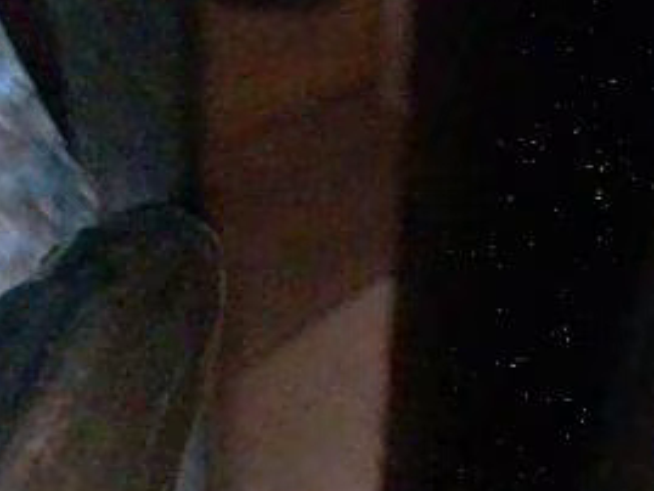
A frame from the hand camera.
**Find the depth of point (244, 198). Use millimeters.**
106 millimeters

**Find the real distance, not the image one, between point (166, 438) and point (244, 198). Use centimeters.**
2.8 centimeters

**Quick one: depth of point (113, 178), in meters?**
0.116 meters

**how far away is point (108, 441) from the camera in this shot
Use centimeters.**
7.5 centimeters

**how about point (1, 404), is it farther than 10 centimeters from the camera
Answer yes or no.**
No

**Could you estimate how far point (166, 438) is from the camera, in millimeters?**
88 millimeters

